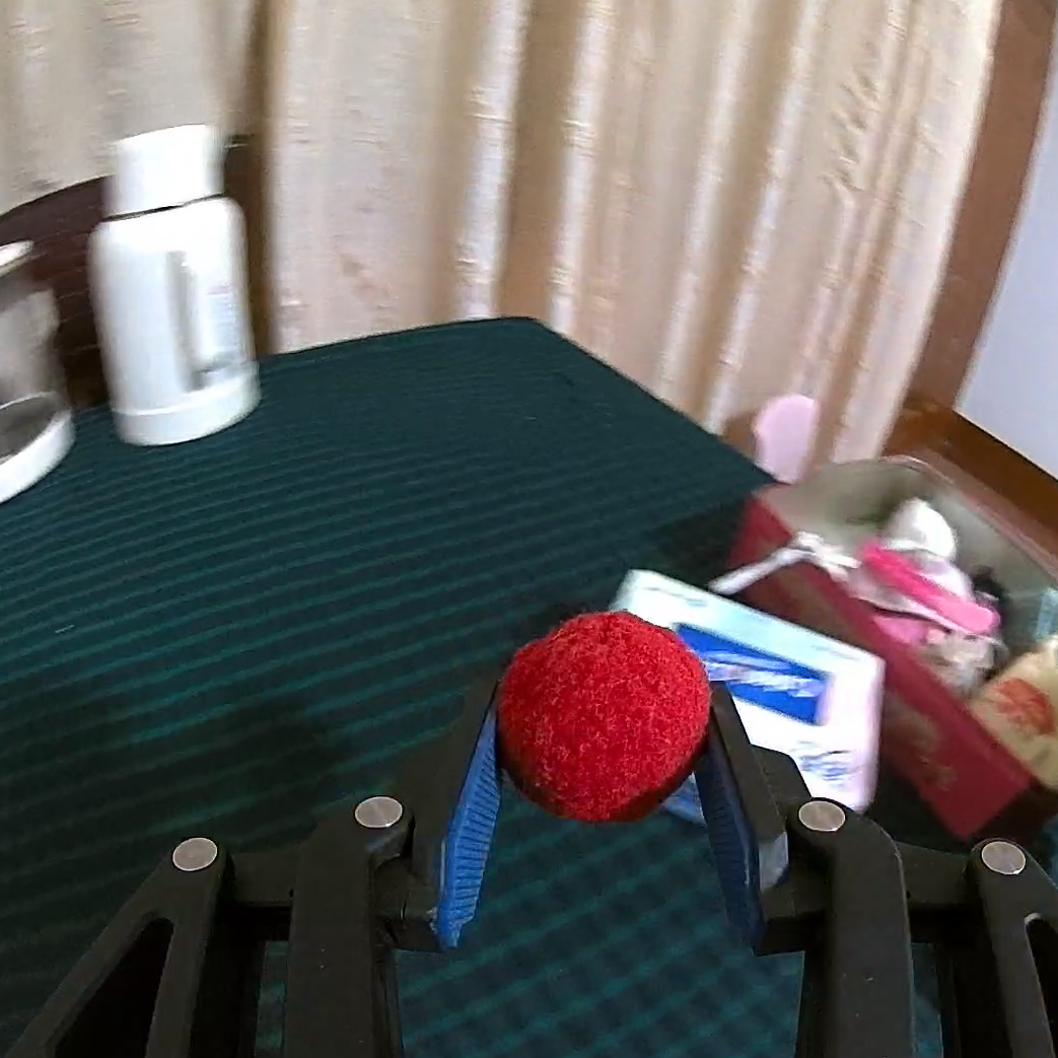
distance from camera to the green cloth-covered table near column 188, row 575:
30.7 centimeters
the red pom-pom ball width estimate:
3.5 centimeters
viewer distance to the red pom-pom ball:
9.6 centimeters
